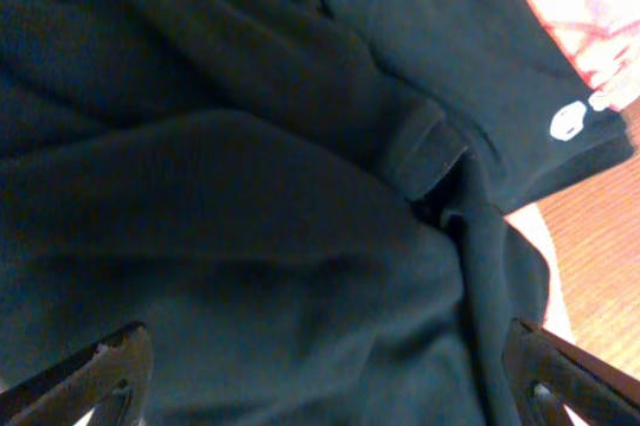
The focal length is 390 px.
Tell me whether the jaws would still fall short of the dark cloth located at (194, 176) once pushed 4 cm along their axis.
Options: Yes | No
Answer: Yes
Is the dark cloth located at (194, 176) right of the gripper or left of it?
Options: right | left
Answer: left
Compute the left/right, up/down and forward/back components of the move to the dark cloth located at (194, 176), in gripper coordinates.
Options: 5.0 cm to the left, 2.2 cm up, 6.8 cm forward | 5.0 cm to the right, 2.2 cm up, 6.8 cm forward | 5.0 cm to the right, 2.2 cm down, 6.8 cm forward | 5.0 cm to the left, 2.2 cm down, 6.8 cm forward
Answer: 5.0 cm to the left, 2.2 cm up, 6.8 cm forward
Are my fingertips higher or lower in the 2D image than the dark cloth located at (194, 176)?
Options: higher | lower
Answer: lower
